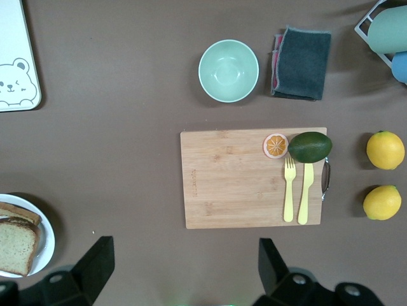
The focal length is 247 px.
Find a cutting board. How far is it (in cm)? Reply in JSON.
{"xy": [255, 179], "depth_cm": 57.2}
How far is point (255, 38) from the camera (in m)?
0.52
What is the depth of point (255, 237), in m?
0.62
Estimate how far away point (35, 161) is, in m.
0.59
